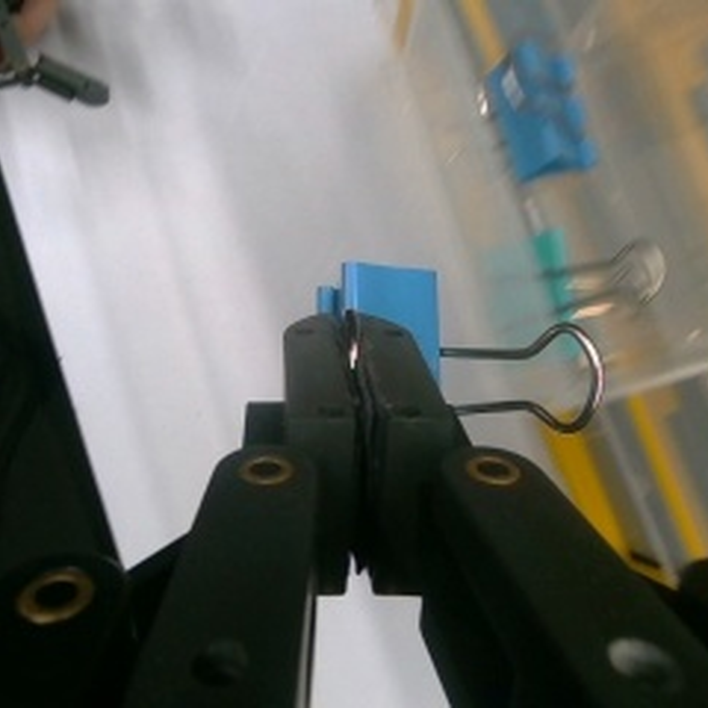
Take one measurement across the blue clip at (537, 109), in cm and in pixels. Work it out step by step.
Physical size ~ 4.4 cm
Opposite edges: (520, 46), (554, 172)
Apparent size = sqrt((554 - 520)**2 + (172 - 46)**2) = 131 px
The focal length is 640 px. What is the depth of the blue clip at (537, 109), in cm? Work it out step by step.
Depth = focal length * physical size / apparent size = 640 * 4.4 / 131 = 21.5 cm
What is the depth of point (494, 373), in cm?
43.6
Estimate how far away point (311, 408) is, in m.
0.087
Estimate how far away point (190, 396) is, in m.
0.429
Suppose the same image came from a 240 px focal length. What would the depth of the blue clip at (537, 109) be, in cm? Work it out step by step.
Depth = focal length * physical size / apparent size = 240 * 4.4 / 131 = 8.1 cm
